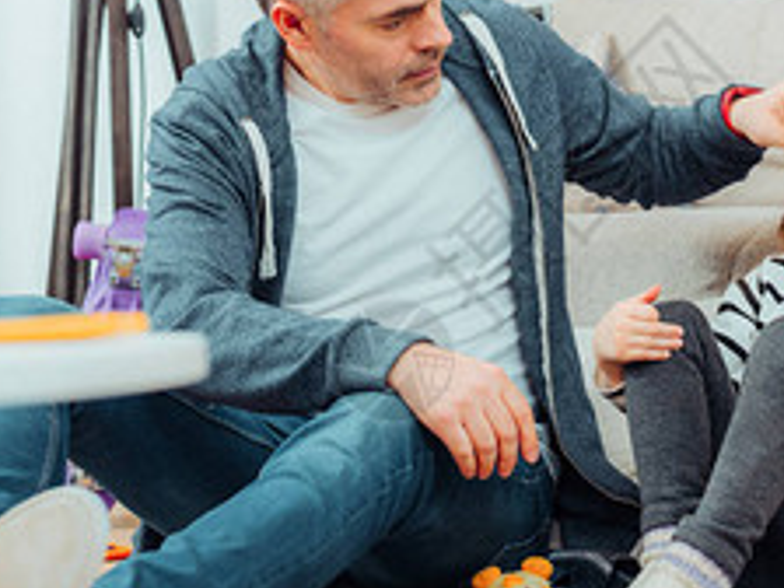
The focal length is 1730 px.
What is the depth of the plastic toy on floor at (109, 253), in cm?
268.0
